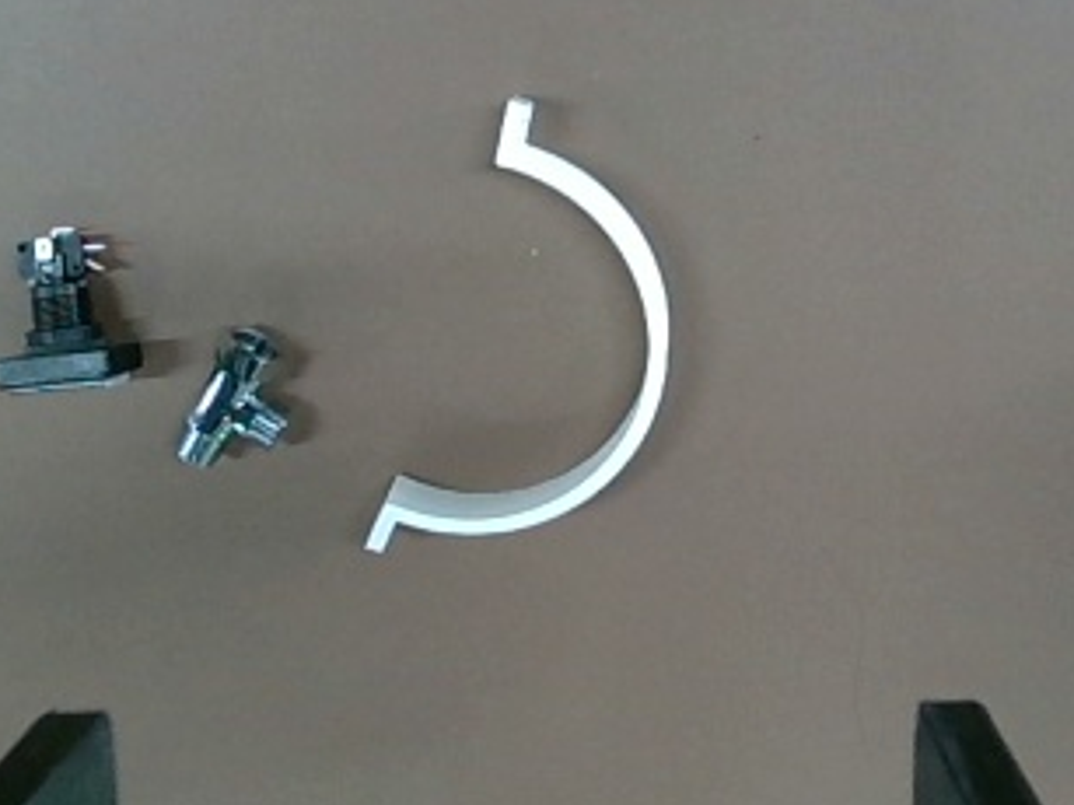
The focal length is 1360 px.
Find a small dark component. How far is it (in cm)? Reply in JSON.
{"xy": [75, 358], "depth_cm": 54.2}
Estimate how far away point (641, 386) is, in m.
0.543
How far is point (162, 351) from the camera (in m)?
0.563
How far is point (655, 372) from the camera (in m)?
0.541
